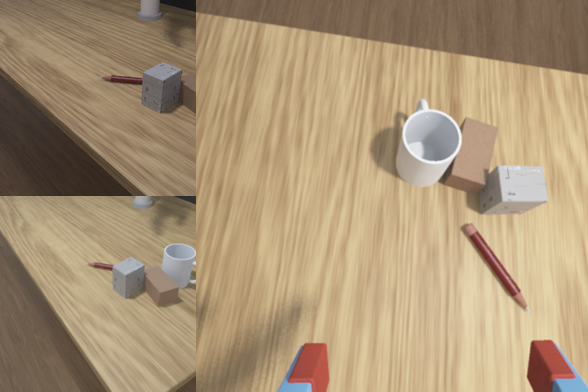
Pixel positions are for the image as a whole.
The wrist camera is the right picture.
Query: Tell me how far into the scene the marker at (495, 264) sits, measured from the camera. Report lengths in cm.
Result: 43.3
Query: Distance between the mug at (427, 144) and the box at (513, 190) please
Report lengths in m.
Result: 0.159
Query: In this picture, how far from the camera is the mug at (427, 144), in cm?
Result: 49.2
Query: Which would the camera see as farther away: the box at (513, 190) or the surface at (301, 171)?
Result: surface at (301, 171)
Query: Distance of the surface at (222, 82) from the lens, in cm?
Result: 49.7
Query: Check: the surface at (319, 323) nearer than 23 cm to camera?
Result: No.
